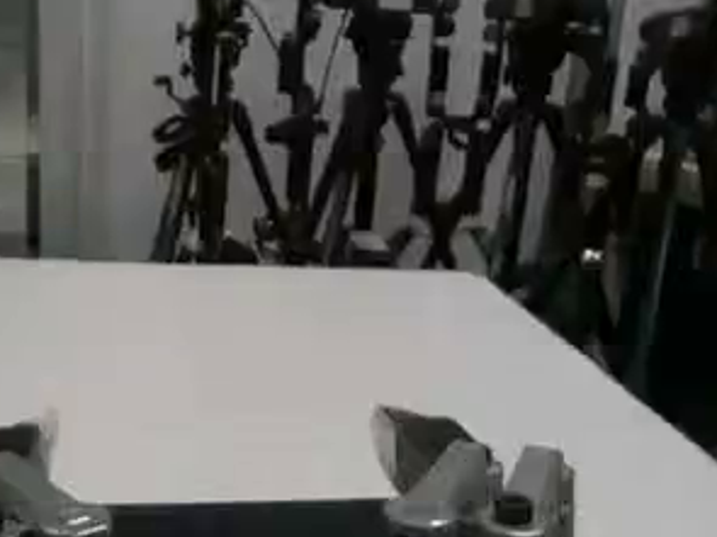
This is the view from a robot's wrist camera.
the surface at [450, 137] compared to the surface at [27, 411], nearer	The surface at [27, 411]
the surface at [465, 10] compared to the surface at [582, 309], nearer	The surface at [582, 309]
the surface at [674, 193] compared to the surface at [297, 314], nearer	The surface at [297, 314]
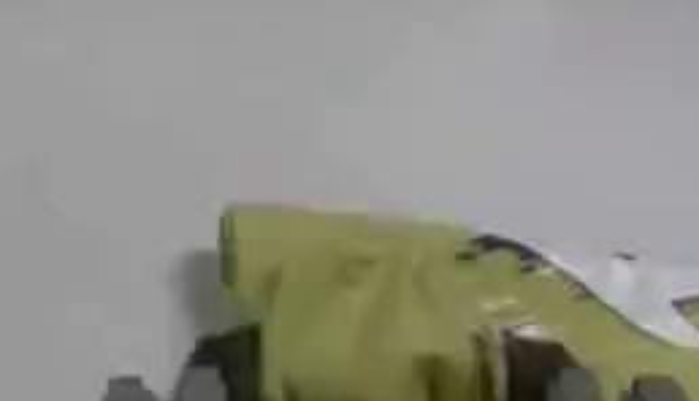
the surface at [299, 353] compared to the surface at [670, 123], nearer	The surface at [299, 353]
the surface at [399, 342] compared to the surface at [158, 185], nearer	The surface at [399, 342]
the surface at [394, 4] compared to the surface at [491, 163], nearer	The surface at [491, 163]
